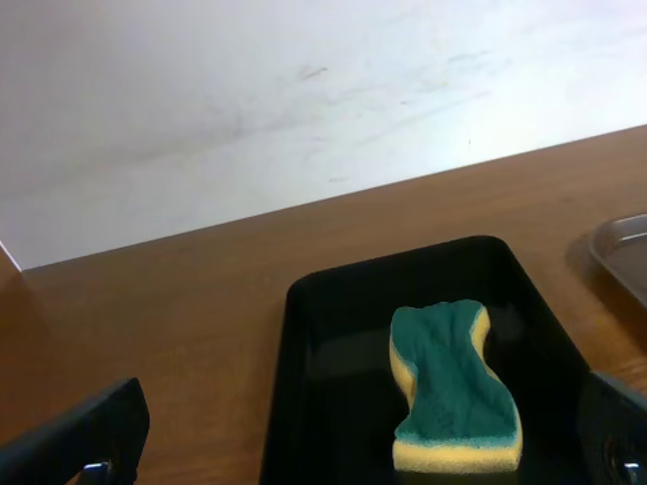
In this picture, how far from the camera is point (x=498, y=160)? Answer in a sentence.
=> The depth is 590 mm.
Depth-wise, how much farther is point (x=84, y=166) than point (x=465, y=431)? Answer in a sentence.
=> It's 405 mm farther away.
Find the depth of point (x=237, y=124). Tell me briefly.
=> Estimated at 590 mm.
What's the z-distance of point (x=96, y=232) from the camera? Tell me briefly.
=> Looks like 679 mm.
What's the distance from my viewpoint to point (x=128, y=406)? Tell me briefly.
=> Roughly 93 mm.
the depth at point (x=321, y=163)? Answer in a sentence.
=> Its depth is about 611 mm.
